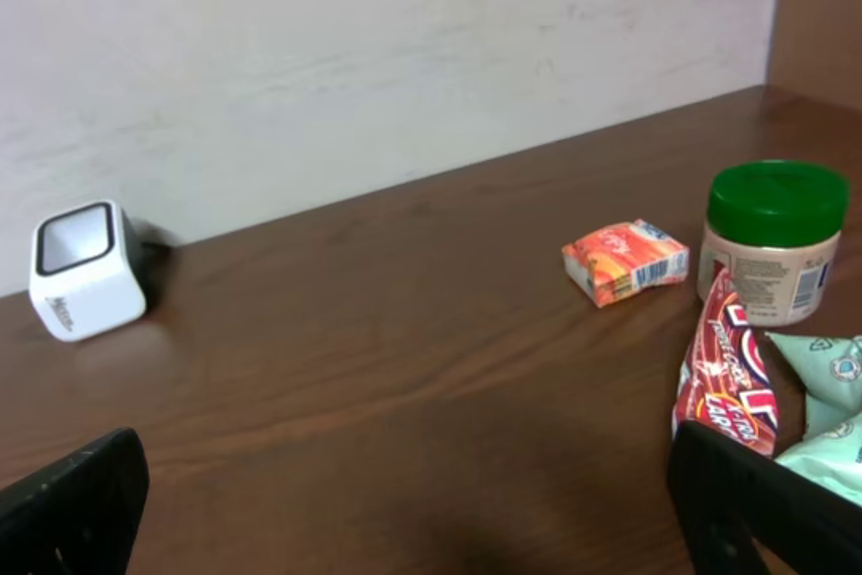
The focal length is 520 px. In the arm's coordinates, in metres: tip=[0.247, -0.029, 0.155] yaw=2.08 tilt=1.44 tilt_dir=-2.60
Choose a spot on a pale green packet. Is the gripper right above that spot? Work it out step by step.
Pale green packet: at (854, 456)
Spot straight below the gripper: below the image
Error right in the image ≈ 0.158 m
Error up in the image ≈ 0.079 m
Image right, in the arm's axes = (cos(yaw), sin(yaw)) = (cos(2.08), sin(2.08)) = (-0.487, 0.873)
Image up, in the arm's axes = (-sin(yaw), cos(yaw)) = (-0.873, -0.487)
Move = error right × image right + error up × image up = 0.158 × (-0.487, 0.873) + 0.079 × (-0.873, -0.487) = (-0.146, 0.099) m
Target = tip + move = (0.247, -0.029) + (-0.146, 0.099) = (0.101, 0.070) m
Length of the move = √((-0.146)² + 0.099²) = 0.176 m
Lined up (within 0.02 m)? 0.176 ≥ 0.02, so no
